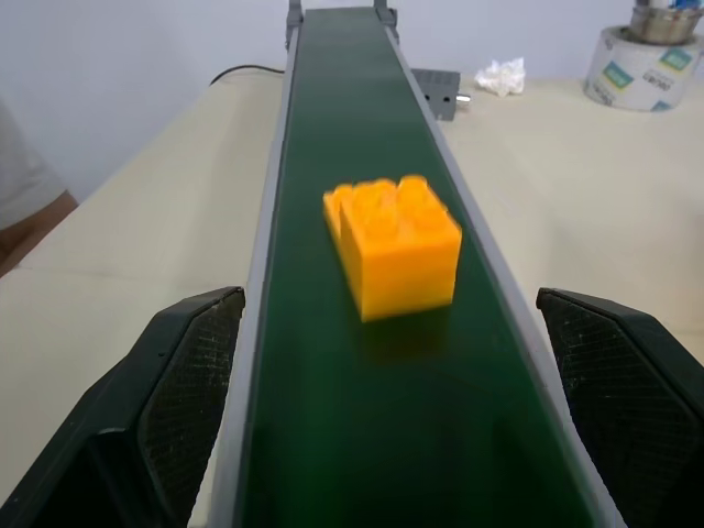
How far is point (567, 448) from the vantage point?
102mm

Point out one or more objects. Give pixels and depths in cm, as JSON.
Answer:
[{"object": "conveyor", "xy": [331, 109], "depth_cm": 26.4}]

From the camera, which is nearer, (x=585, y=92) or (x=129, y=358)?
(x=129, y=358)

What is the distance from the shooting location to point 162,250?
28.9 cm

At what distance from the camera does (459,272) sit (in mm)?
150

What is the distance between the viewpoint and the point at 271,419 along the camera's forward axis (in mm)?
106

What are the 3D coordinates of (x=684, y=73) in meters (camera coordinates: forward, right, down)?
(0.410, 0.317, -0.184)

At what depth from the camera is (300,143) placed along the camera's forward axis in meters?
0.228

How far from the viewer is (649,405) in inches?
2.54

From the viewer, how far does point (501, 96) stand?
0.470 metres

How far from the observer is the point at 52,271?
278mm

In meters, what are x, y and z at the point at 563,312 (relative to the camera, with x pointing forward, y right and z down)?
(0.091, 0.045, 0.010)

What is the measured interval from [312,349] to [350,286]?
28 mm

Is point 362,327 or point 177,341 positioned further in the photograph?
point 362,327

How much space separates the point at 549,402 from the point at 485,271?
0.051 m

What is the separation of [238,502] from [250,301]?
61mm

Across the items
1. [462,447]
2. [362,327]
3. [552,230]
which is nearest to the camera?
[462,447]
